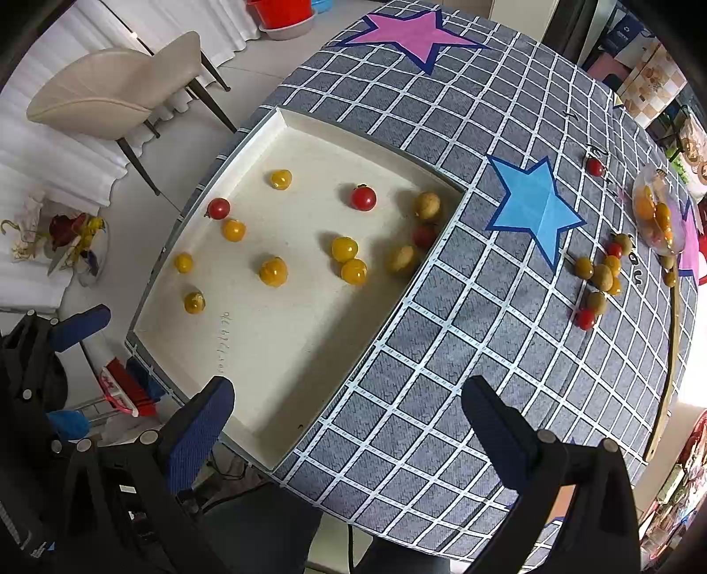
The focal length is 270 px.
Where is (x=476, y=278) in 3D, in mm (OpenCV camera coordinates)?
(112, -20, 218)

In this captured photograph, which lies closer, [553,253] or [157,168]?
[553,253]

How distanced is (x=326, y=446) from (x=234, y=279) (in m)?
0.176

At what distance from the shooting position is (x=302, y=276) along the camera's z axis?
232mm

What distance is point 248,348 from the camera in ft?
0.764

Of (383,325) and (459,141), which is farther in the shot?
(459,141)

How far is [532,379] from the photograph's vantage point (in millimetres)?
202

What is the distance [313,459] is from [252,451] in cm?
5.8

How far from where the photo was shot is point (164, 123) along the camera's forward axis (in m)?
0.968

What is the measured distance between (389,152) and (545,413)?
286 millimetres

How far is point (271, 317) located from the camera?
0.762 feet

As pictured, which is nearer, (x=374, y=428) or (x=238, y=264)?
(x=374, y=428)

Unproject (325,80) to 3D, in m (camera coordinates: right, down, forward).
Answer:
(-0.027, -0.272, 0.252)

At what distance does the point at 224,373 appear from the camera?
23.4 centimetres

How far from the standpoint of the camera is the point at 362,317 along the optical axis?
22.4 centimetres

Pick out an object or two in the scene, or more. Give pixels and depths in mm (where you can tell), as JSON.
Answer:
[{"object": "pink star", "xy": [408, 32]}, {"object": "beige chair", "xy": [105, 92]}, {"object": "clear container", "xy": [655, 214]}, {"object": "blue star", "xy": [533, 205], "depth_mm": 214}, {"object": "bench", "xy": [464, 353], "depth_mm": 214}]

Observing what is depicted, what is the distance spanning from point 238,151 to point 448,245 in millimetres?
220

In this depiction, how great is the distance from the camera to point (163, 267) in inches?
8.90
